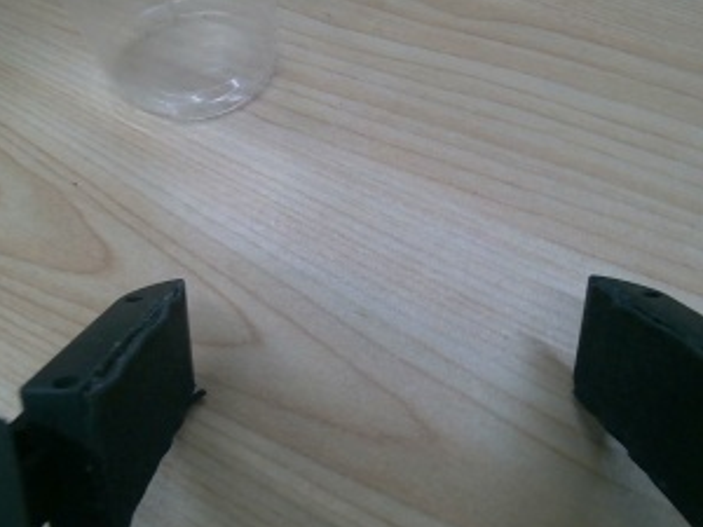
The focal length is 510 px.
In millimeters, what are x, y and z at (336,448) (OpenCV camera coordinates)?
(-3, 35, 97)

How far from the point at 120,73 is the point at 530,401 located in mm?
131

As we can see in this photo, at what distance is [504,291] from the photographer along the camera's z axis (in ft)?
0.375

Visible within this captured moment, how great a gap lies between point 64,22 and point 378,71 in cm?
10.1

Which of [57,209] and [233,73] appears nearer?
[57,209]

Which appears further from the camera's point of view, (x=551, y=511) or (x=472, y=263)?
(x=472, y=263)

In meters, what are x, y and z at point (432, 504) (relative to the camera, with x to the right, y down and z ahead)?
(0.015, 0.044, 0.091)

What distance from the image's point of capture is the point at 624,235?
0.122 metres

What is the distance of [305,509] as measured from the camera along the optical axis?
91 millimetres

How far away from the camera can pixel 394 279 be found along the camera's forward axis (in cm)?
11.5

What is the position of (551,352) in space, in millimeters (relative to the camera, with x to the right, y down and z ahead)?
(42, 19, 107)

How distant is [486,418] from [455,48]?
0.111 metres

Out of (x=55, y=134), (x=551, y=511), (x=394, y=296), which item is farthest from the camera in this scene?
(x=55, y=134)

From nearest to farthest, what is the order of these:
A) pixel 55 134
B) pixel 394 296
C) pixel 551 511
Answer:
pixel 551 511 < pixel 394 296 < pixel 55 134

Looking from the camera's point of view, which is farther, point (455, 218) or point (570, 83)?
point (570, 83)

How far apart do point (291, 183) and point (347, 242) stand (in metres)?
0.022

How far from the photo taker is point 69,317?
108mm

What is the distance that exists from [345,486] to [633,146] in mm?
114

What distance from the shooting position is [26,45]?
15.3 cm

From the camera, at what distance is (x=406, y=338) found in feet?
0.355

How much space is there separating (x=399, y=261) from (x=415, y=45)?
7.6 centimetres

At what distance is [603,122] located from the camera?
0.462 ft

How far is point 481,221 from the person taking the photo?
0.124m
